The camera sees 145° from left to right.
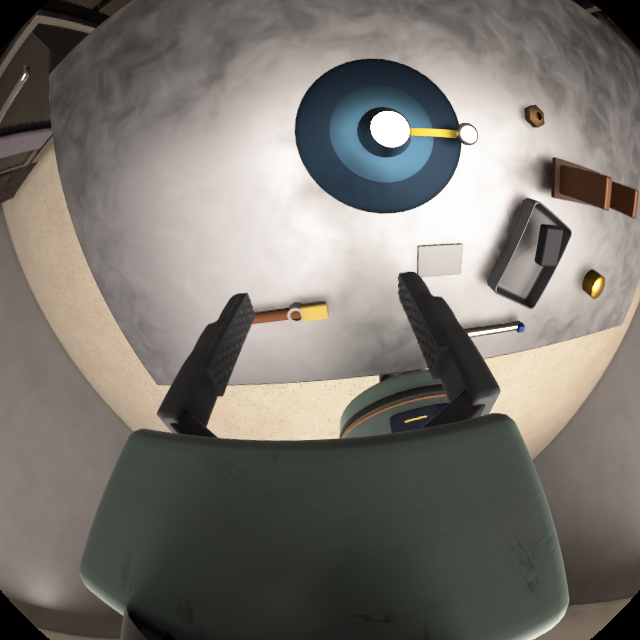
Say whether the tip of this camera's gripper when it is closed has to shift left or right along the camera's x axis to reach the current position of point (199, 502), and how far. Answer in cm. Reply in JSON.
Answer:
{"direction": "left", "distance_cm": 2.2}

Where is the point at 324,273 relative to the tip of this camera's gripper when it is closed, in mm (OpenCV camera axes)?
(4, -44, 173)

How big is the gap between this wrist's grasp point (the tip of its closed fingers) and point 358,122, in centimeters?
16.5

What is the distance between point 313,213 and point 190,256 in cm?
17.1

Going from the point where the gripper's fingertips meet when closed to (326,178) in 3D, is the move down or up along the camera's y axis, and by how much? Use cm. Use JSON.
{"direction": "up", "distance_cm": 11.4}

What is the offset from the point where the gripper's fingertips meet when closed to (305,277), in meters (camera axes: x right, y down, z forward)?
(-0.020, -0.039, 0.177)

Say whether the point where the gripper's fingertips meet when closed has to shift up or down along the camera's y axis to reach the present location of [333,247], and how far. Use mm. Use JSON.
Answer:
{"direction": "up", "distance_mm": 71}

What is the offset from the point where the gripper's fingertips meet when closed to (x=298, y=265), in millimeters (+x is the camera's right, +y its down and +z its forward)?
(-28, -53, 168)

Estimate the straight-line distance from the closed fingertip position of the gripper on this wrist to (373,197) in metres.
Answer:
0.135

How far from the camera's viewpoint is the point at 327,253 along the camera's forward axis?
0.959ft

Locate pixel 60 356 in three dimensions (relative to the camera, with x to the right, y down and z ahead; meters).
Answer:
(-2.681, 0.377, 1.596)

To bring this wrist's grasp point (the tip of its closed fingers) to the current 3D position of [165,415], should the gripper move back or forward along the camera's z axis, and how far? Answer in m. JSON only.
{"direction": "back", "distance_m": 0.067}

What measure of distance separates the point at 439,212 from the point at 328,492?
30.3 cm

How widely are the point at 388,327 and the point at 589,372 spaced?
10.640 ft

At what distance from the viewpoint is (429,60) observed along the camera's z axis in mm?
149

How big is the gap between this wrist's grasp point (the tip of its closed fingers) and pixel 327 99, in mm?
180

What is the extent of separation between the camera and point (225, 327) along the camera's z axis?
0.352 feet

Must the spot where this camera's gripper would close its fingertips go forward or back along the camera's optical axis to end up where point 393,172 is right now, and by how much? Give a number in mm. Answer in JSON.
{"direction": "forward", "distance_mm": 62}

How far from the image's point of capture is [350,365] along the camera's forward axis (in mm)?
395

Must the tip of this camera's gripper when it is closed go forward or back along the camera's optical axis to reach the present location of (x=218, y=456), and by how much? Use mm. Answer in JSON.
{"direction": "back", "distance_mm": 95}
